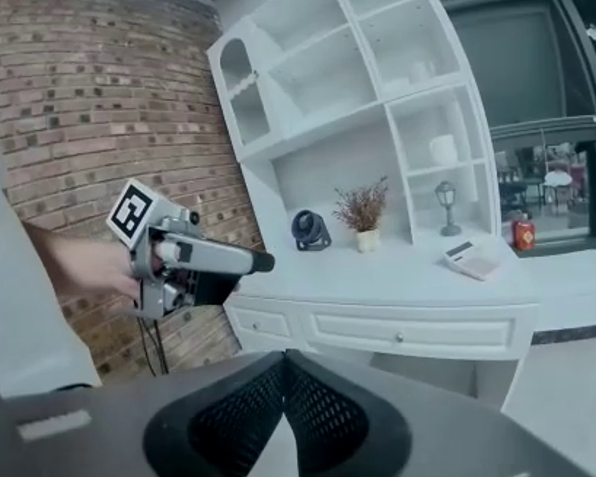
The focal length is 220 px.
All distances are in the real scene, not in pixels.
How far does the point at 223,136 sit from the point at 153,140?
42.0 centimetres

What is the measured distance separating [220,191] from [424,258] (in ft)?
3.19

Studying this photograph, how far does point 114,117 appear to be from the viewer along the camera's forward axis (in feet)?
2.18

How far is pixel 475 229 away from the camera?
0.69 metres

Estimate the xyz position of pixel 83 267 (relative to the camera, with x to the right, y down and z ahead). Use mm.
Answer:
(-272, 35, 210)

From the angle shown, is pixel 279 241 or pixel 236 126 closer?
pixel 236 126

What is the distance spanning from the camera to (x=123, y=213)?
211 millimetres

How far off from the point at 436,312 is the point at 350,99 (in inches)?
37.22

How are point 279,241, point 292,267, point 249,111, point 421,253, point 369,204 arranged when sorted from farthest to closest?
point 279,241
point 249,111
point 292,267
point 369,204
point 421,253

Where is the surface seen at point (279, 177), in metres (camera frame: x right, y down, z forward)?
(-0.110, -0.362, 1.271)

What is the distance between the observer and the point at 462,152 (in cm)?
79.5

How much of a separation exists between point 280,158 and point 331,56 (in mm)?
591

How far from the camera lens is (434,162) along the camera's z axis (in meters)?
0.67

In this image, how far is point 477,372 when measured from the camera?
2.711 feet

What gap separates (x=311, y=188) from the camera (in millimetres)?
1190

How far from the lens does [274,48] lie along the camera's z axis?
0.91 meters

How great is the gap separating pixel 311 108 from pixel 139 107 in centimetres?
80.4

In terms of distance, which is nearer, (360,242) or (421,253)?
(421,253)

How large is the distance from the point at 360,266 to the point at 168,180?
86.4cm

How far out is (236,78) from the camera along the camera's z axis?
93.5 centimetres

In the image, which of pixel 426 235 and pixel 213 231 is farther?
pixel 213 231

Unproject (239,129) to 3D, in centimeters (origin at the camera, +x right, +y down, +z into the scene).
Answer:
(-28.0, -53.6, 99.6)

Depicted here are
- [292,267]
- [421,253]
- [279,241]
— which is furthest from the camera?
[279,241]
